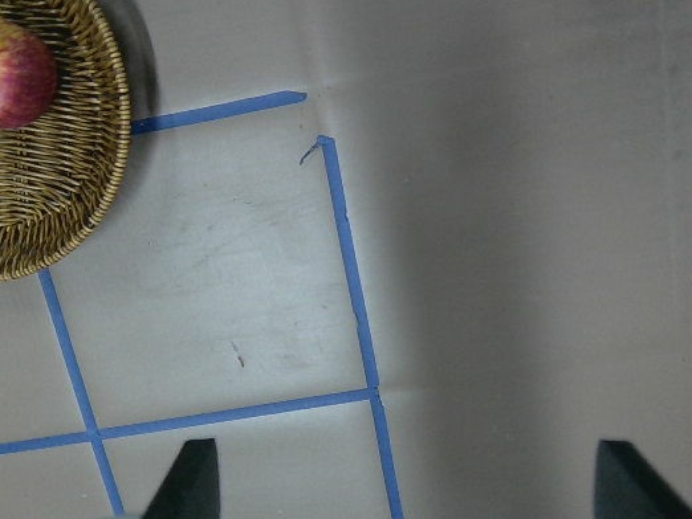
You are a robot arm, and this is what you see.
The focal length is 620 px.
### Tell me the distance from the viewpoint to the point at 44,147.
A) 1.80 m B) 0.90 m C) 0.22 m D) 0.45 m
D

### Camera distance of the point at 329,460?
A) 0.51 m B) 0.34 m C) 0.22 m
A

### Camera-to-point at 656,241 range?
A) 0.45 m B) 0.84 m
A

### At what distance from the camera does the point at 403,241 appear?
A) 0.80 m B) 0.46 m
B

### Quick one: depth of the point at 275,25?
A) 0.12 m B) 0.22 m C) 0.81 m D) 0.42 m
D

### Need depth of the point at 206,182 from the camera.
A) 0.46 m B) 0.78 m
A

